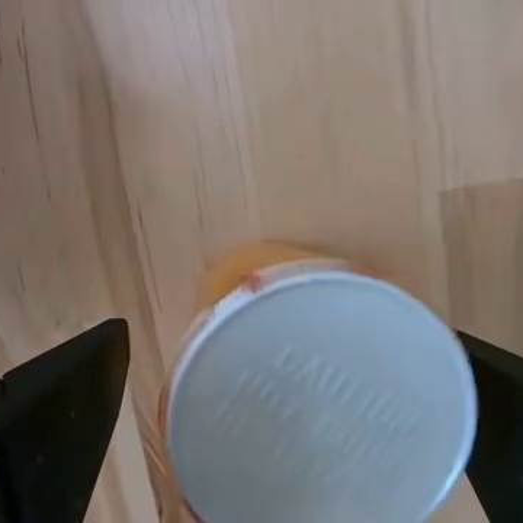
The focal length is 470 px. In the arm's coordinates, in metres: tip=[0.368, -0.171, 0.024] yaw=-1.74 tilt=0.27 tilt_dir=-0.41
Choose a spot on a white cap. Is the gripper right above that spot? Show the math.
White cap: at (321, 426)
Spot straight below the gripper: (283, 347)
Error right in the image ≈ -0.001 m
Error up in the image ≈ 0.000 m
Image right, in the arm's axes = (cos(yaw), sin(yaw)) = (cos(-1.74), sin(-1.74)) = (-0.168, -0.986)
Image up, in the arm's axes = (-sin(yaw), cos(yaw)) = (0.986, -0.168)
Move = error right × image right + error up × image up = -0.001 × (-0.168, -0.986) + 0.000 × (0.986, -0.168) = (0.000, 0.001) m
New position = tip + move = (0.368, -0.171) + (0.000, 0.001) = (0.368, -0.170) m
Distance to move = √(0.000² + 0.001²) = 0.001 m
Lined up (within 0.02 m)? 0.001 < 0.02, so yes
